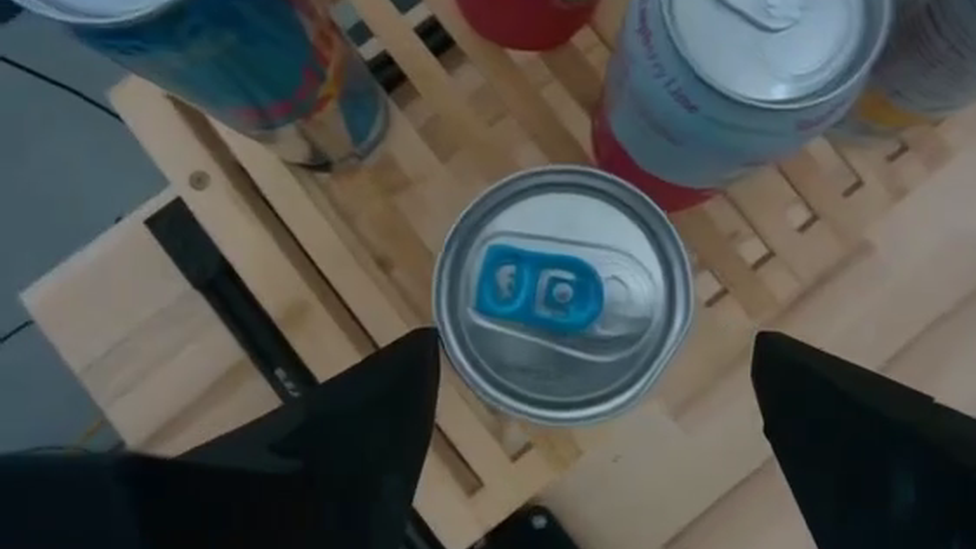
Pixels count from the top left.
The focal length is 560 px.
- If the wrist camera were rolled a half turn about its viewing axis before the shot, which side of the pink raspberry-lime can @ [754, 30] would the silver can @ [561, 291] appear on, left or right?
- Right.
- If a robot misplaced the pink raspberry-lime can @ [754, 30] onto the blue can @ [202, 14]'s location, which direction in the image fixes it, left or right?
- Right.
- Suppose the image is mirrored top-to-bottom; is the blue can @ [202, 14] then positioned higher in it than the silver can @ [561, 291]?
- No.
